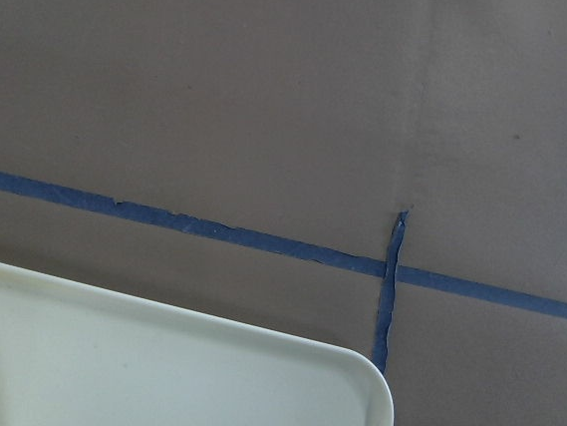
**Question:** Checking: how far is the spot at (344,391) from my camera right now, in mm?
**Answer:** 262 mm.

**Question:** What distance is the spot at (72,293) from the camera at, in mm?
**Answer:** 239 mm.

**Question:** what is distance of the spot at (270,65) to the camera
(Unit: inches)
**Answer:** 11.5 in.

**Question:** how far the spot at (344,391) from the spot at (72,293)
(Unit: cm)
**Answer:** 15.7 cm.

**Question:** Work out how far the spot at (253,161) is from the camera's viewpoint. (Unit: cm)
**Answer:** 27.9 cm.

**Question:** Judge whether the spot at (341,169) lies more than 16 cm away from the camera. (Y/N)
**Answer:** Y.

